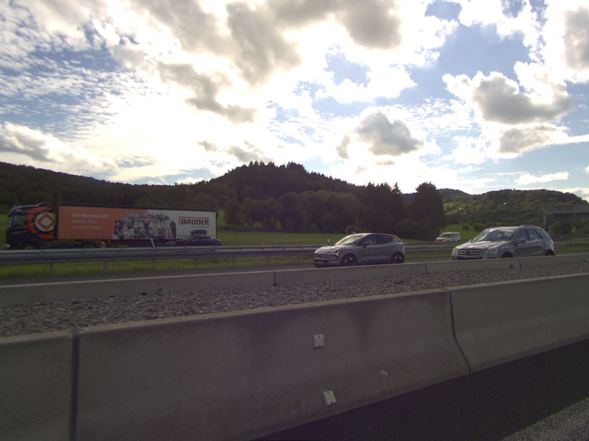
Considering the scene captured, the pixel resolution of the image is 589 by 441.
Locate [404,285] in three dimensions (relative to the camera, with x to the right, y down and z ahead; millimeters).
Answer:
(1604, 921, 5333)

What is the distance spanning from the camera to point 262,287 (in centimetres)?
505

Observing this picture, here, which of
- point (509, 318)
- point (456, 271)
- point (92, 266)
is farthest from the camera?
point (92, 266)

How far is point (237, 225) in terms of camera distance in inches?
2886

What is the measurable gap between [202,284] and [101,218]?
2934cm

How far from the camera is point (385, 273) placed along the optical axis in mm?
6932

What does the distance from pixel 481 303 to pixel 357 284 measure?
5.65 feet

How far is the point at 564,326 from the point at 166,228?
32.5 m

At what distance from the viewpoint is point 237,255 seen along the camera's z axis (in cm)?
2258

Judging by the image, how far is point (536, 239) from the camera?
13.9 metres

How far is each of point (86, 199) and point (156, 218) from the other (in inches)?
230

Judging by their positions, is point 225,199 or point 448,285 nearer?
point 448,285

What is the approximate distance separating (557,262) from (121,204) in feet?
102

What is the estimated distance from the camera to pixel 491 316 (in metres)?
4.34

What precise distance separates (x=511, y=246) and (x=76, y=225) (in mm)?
30095

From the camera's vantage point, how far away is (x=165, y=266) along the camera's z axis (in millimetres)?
16979

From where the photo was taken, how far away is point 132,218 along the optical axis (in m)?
31.7

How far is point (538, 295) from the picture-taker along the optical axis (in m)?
4.86

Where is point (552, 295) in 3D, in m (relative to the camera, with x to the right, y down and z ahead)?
(3.57, 1.00, 5.09)

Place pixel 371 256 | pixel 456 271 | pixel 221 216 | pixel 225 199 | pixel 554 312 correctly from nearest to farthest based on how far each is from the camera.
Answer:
pixel 554 312 < pixel 456 271 < pixel 371 256 < pixel 221 216 < pixel 225 199

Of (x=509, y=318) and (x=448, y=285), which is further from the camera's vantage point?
(x=448, y=285)

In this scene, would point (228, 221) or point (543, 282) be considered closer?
point (543, 282)

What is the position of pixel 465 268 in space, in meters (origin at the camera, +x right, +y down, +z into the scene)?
(3.54, 0.97, 7.59)
